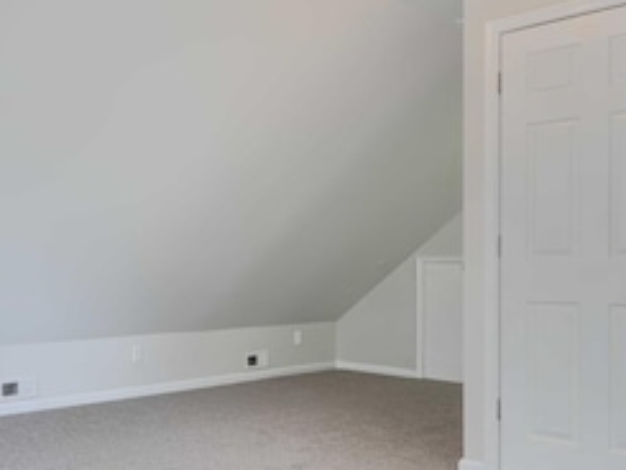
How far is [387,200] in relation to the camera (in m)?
6.07

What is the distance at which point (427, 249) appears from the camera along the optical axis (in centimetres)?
710

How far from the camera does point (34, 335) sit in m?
4.87

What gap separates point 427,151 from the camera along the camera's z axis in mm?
5854

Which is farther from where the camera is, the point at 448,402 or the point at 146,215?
the point at 448,402

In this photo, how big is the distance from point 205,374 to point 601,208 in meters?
3.52

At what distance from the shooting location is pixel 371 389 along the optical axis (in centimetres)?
644

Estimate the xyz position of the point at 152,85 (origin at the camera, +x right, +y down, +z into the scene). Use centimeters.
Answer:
(-76, -70, 363)

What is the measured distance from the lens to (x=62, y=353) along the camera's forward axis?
515 centimetres

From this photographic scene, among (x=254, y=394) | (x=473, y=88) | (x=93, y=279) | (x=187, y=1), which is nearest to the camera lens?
(x=187, y=1)

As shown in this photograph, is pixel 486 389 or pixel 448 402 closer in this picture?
pixel 486 389

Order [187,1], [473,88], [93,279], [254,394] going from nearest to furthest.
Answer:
[187,1]
[473,88]
[93,279]
[254,394]

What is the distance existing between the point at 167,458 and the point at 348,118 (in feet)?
7.40

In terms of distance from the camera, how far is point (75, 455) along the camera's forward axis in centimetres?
390

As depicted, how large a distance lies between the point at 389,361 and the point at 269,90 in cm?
374

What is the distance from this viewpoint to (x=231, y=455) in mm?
4095

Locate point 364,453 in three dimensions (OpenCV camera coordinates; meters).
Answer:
(0.23, 1.15, 4.33)

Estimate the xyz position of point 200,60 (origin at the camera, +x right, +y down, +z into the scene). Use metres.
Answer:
(-0.54, -0.82, 3.70)

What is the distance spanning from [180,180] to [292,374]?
3177mm

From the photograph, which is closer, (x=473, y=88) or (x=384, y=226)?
(x=473, y=88)

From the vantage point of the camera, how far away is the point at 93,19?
311 centimetres

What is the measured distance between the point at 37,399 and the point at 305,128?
2.47m

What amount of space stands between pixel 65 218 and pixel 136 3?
4.46ft
